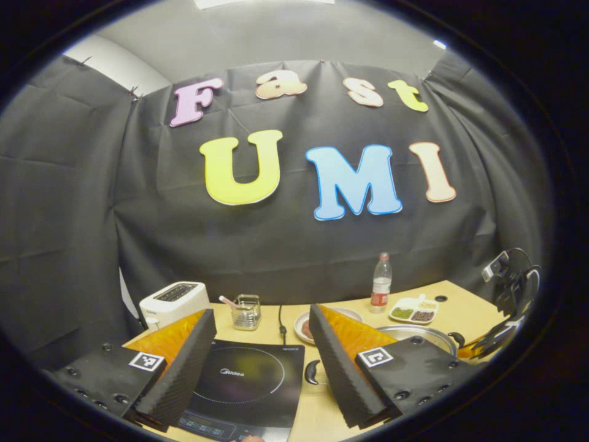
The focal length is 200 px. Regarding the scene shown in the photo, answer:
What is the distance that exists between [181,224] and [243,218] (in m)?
0.272

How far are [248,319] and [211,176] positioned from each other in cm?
63.1

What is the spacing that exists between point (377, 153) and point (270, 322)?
33.18 inches

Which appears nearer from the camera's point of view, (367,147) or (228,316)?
(228,316)

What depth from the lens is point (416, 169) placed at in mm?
723

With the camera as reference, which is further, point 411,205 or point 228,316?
point 411,205

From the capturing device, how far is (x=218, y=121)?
2.445 ft

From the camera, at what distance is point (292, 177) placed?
2.403 feet

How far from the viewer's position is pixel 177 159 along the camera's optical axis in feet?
2.380

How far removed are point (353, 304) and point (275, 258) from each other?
0.367 metres

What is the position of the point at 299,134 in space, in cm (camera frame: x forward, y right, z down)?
(74.7, 3.6, -40.9)

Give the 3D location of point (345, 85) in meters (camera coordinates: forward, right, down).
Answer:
(0.753, 0.309, -0.774)

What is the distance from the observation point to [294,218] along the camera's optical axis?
28.64 inches

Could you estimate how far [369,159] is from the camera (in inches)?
28.90

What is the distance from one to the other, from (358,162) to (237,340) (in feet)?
2.774

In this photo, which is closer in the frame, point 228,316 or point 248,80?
point 228,316

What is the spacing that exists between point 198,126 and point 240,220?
0.557m

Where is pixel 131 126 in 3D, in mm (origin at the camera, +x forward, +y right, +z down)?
(709, -898, -647)

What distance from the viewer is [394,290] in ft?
2.337

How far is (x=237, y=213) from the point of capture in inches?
28.47

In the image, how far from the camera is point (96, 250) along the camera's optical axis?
51.5cm
